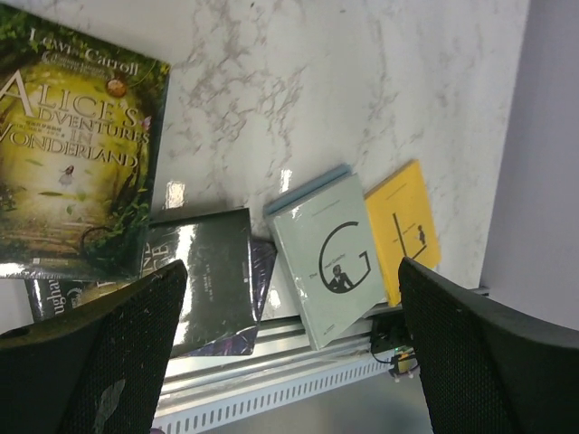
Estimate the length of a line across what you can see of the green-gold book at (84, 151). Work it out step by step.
Actual size ~ 21.6 cm
Edges: (84, 34), (84, 279)
Size in the image = 279 - 34 = 245 px
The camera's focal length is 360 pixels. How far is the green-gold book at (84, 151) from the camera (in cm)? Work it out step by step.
Depth = focal length * actual size / size in the image = 360 * 21.6 / 245 = 31.7 cm
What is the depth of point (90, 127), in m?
0.309
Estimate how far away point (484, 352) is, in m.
0.079
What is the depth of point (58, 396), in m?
0.068
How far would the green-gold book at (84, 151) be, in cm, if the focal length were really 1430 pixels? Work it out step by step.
Depth = focal length * actual size / size in the image = 1430 * 21.6 / 245 = 126.1 cm
